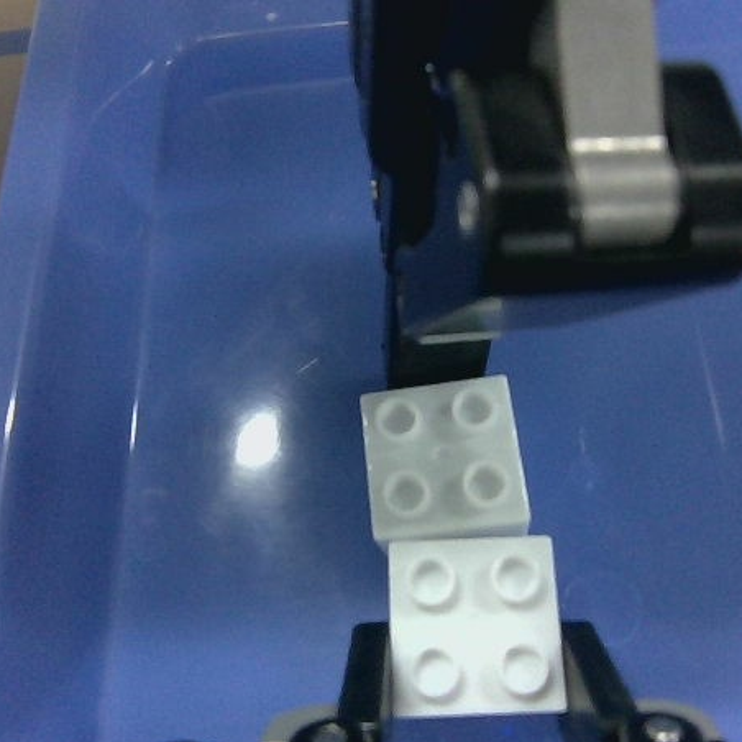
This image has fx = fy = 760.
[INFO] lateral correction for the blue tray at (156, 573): left
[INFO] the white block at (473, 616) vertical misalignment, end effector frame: up: 2 cm
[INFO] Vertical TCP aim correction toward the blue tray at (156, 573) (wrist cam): up
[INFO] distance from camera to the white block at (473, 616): 14 cm
